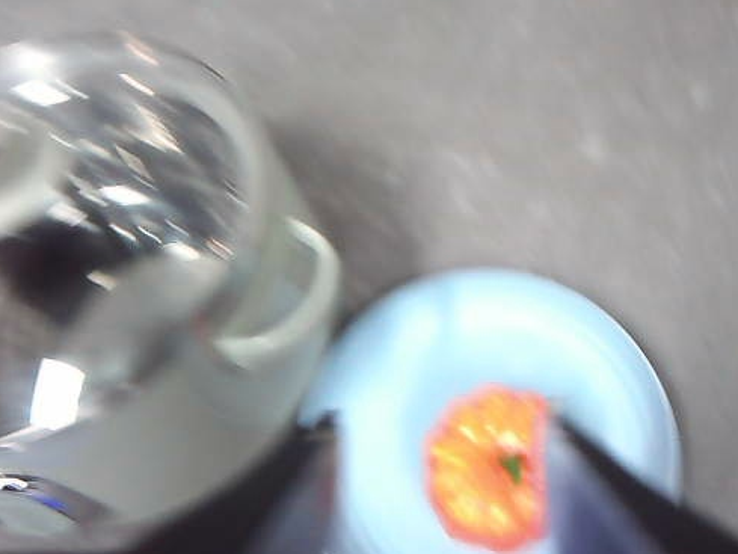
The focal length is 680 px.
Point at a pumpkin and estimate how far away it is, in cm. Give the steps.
Position in the image: (489, 462)
Edges: (481, 547), (488, 385)
Apparent size = √((488 − 481)² + (547 − 385)²) = 162 px
Real size ≈ 7.7 cm
Depth = focal length × real size / apparent size = 680 × 7.7 / 162 = 32.3 cm
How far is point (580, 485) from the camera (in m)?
0.10
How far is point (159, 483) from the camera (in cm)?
32.5
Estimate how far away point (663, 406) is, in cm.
35.8
